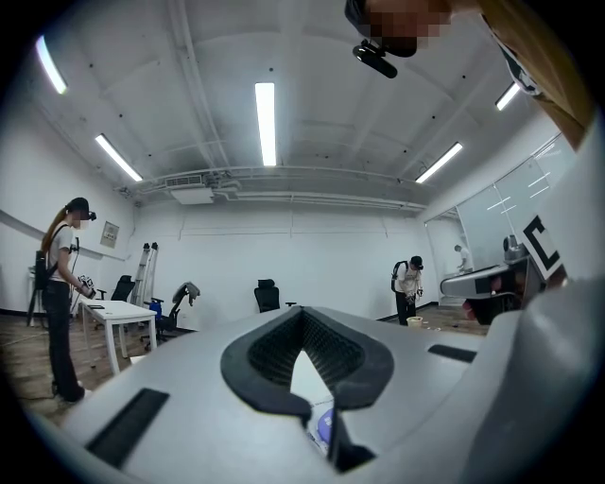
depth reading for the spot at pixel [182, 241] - 264 centimetres.
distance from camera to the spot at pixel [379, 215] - 356 centimetres.
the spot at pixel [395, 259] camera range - 323 centimetres.
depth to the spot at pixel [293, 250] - 296 centimetres.
